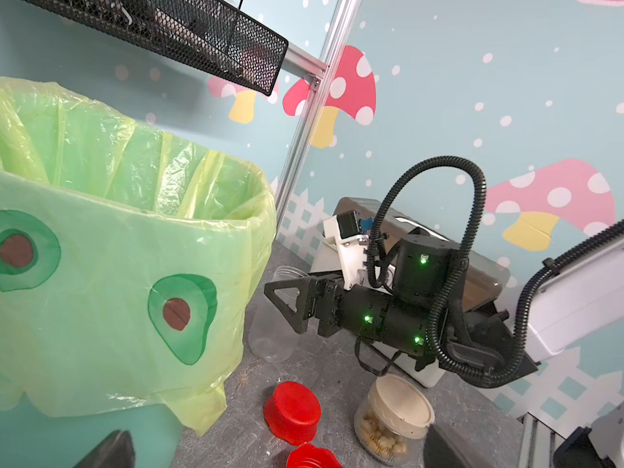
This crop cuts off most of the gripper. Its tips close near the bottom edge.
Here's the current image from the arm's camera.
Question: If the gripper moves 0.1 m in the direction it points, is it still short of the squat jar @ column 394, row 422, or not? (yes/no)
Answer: yes

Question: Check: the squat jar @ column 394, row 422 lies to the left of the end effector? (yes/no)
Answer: no

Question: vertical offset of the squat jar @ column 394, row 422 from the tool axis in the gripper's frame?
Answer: down 0.244 m

